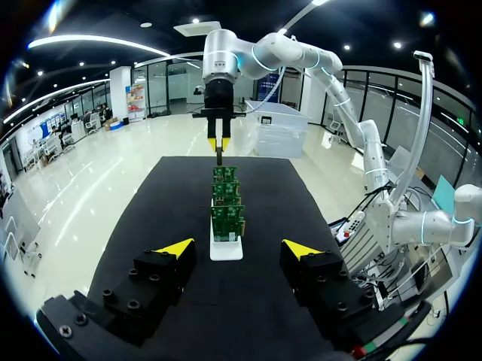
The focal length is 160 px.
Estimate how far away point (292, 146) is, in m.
2.517
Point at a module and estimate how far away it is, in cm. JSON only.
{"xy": [228, 222], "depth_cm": 31.9}
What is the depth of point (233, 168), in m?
0.422
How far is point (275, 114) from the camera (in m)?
2.219
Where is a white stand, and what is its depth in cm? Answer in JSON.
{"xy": [221, 251], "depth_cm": 36.5}
